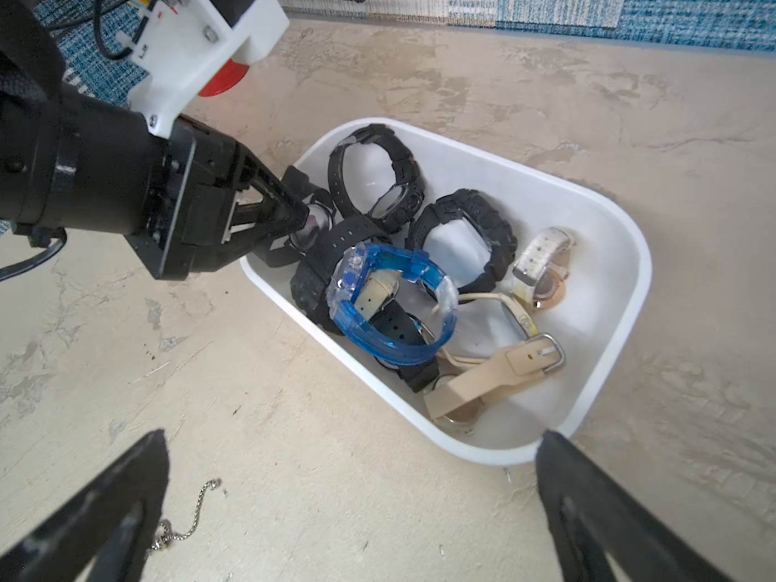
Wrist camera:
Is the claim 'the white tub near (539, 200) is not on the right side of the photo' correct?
no
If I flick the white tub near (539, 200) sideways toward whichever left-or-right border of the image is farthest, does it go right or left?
left
